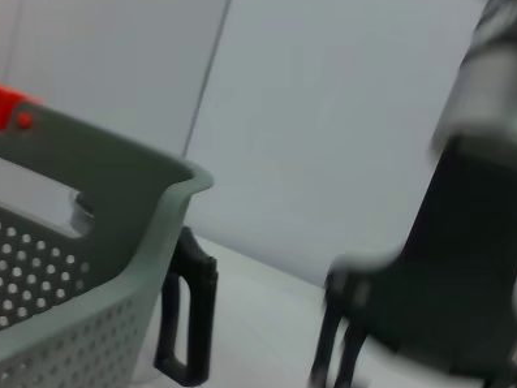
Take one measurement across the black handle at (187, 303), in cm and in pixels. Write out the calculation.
Real size ≈ 10.5 cm
Edges: (180, 384), (193, 235)
Apparent size = √((193 - 180)² + (384 - 235)²) = 150 px
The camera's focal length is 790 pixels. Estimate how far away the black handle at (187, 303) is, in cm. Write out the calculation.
Depth = focal length × real size / apparent size = 790 × 10.5 / 150 = 55.3 cm
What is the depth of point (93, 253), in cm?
43.0
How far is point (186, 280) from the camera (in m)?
0.54
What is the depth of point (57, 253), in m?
0.44
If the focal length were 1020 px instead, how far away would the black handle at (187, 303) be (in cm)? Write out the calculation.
Depth = focal length × real size / apparent size = 1020 × 10.5 / 150 = 71.4 cm
